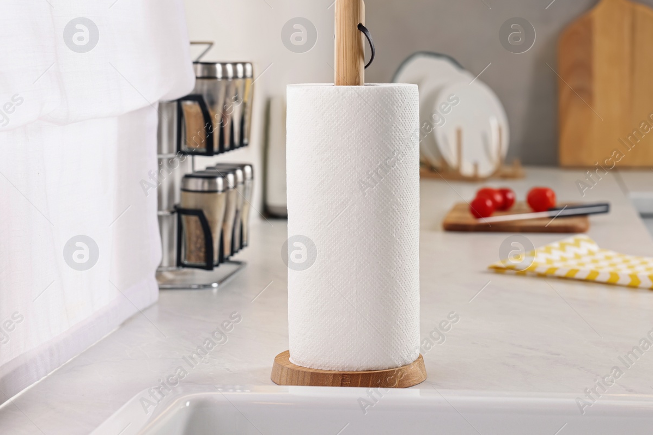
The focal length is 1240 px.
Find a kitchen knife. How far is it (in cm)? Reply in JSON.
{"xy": [551, 212], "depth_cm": 176.2}
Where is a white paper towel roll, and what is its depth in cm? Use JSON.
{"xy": [353, 225], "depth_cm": 108.4}
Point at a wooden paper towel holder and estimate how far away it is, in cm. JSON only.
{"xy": [347, 75], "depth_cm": 109.5}
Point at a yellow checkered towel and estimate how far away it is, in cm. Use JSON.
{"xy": [598, 267], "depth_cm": 145.2}
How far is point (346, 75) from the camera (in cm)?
109.5
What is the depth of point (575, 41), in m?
2.40
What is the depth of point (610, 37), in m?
2.38
